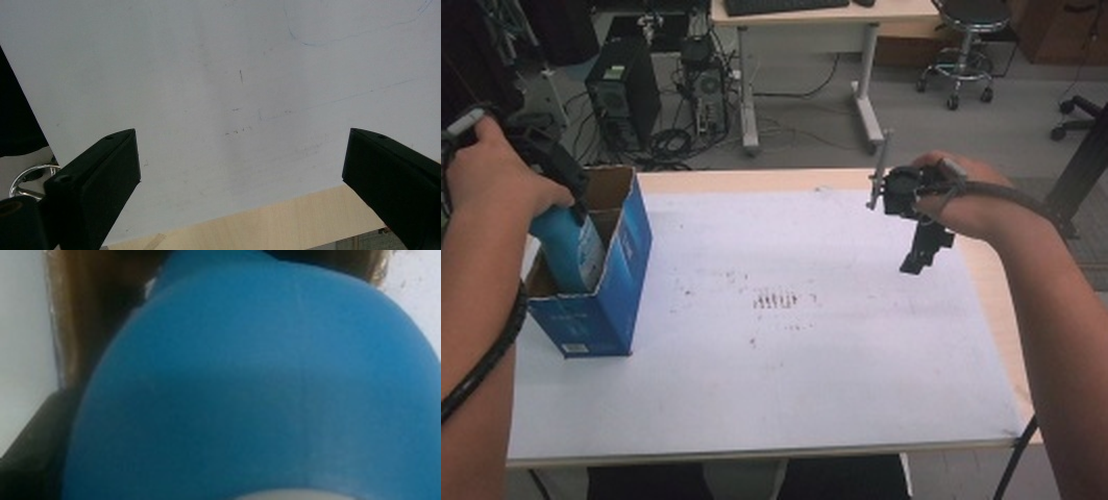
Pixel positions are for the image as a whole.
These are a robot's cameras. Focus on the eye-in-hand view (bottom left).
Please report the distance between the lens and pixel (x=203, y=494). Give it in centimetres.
6.3 cm.
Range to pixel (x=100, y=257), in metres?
0.215 m.
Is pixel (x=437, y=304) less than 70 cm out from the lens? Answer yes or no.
Yes.
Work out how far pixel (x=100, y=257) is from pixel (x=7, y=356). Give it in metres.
0.136 m.
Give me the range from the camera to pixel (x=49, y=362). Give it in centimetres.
31.3 cm.
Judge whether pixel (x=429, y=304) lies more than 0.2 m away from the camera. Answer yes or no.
Yes.
